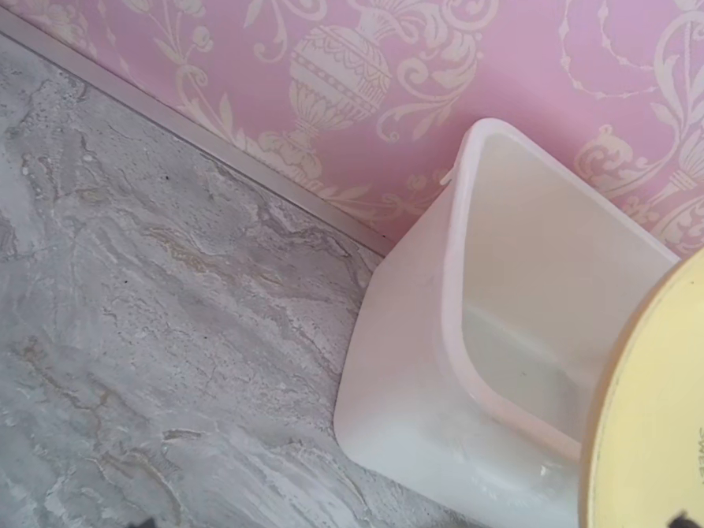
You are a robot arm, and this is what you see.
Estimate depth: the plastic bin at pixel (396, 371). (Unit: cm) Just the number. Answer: 33.4
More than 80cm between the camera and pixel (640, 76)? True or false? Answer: false
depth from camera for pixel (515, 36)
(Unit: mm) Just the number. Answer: 373
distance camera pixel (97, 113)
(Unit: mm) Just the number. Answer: 443
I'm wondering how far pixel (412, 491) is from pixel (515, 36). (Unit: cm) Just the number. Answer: 33.8
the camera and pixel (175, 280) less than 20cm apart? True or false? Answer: false
